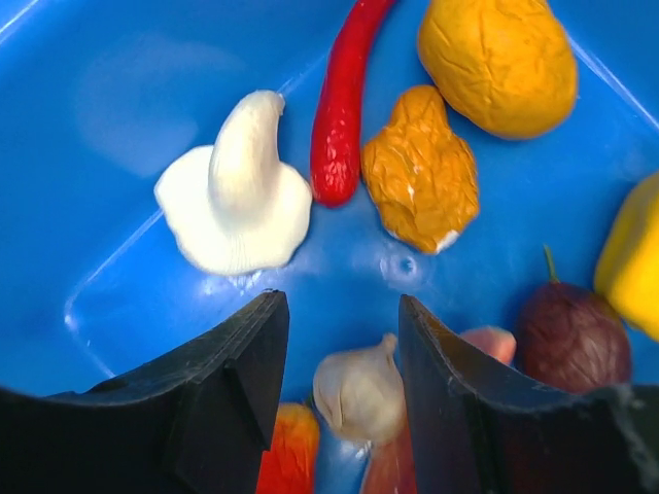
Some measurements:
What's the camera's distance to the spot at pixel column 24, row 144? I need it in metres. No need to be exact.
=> 0.17 metres
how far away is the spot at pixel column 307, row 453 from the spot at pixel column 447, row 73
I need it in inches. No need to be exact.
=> 8 inches
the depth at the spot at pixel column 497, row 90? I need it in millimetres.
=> 204 millimetres
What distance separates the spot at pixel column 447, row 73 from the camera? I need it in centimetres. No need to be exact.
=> 22 centimetres
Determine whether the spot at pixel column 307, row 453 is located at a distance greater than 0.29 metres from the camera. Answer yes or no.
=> no
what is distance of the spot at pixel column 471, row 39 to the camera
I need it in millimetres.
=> 200 millimetres
